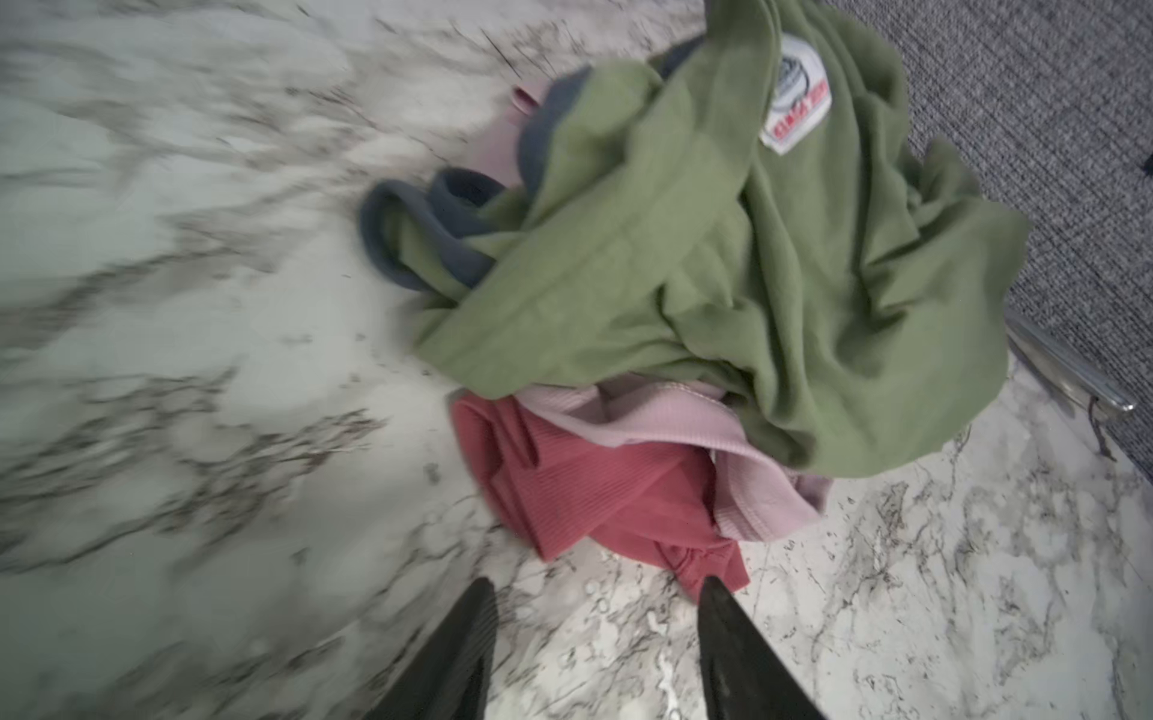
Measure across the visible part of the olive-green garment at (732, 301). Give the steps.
Actual size ≈ 16.6 cm
Opposite edges: (578, 94), (861, 475)
Size in pixels = sqrt((861 - 578)^2 + (475 - 94)^2) = 475 px
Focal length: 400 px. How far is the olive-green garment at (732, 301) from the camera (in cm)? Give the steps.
Distance from the camera = focal length * actual size / size in pixels = 400 * 16.6 / 475 = 14.0 cm
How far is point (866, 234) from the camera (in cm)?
14.4
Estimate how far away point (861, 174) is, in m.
0.152
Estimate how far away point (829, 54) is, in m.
0.163
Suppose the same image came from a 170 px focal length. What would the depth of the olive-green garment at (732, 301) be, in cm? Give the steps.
Distance from the camera = focal length * actual size / size in pixels = 170 * 16.6 / 475 = 5.9 cm
